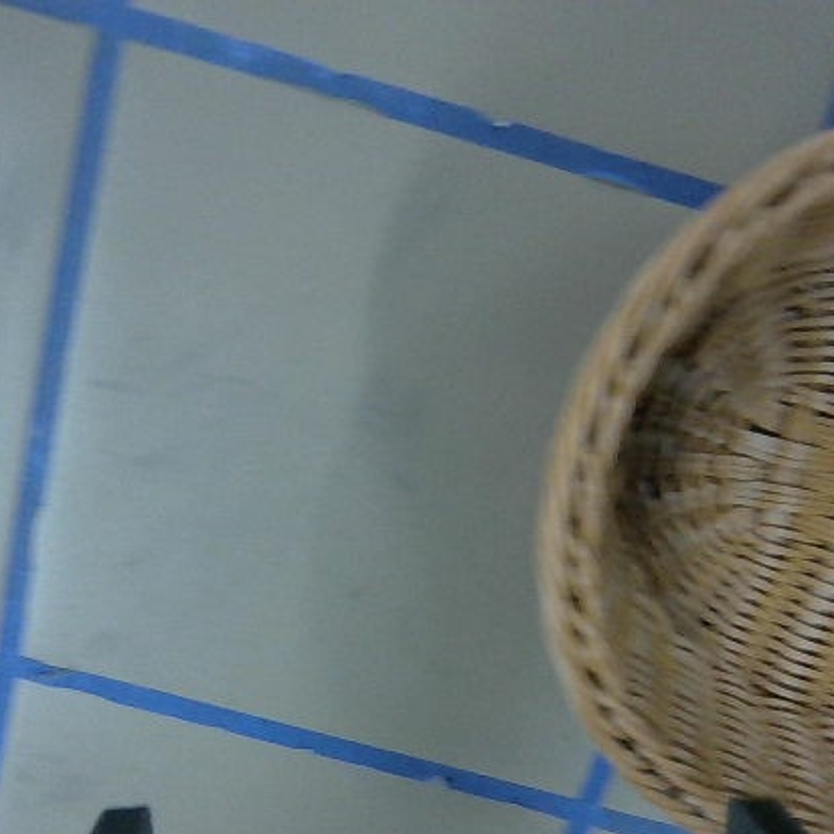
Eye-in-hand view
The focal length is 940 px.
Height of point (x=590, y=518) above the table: 0.07 m.
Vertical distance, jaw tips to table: 0.19 m.
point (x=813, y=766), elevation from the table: 0.03 m.
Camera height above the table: 0.33 m.
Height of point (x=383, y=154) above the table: 0.00 m.
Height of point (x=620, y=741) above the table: 0.07 m.
